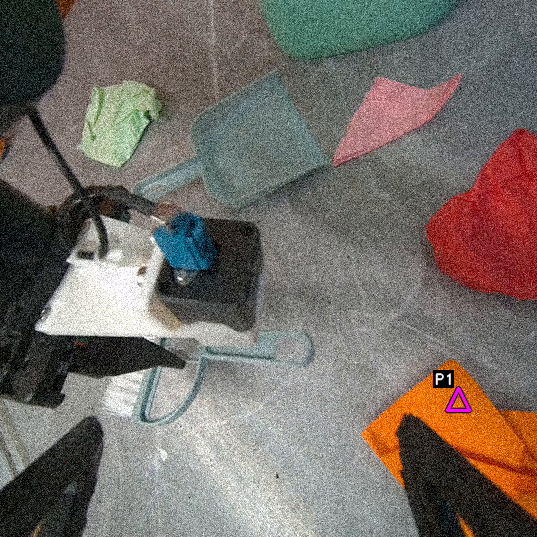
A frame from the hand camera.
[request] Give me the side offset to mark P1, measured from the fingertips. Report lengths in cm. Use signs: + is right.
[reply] 13.2
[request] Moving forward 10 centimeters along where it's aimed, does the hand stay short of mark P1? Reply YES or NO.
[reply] NO
